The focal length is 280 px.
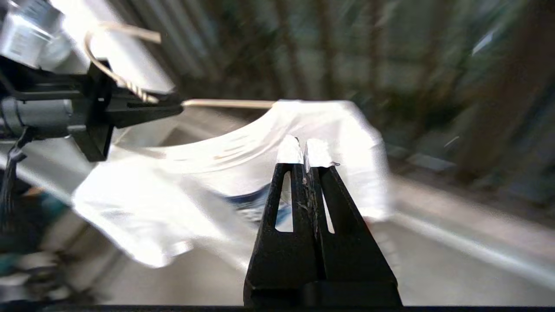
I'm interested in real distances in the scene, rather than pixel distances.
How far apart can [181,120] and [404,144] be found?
4.422 ft

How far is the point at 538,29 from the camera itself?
0.474 m

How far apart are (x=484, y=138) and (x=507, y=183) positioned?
21.8 centimetres

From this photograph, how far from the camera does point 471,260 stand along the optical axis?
3.546 ft

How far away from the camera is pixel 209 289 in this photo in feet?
4.299

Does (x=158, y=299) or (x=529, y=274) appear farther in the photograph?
(x=158, y=299)

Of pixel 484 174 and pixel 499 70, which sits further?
pixel 484 174

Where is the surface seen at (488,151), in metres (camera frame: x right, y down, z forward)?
(0.582, -0.017, 0.768)

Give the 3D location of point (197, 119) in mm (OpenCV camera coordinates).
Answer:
(-497, -226, 1688)

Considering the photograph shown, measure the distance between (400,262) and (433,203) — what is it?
0.317 m

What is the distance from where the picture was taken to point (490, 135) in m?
0.720

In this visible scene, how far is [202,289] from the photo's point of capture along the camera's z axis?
1.322m

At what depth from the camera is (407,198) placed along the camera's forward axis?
1.024 metres

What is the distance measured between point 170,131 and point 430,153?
1.525m

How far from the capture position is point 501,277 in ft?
3.368

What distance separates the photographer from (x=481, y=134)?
2.413ft

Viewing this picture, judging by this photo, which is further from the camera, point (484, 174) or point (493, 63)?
point (484, 174)
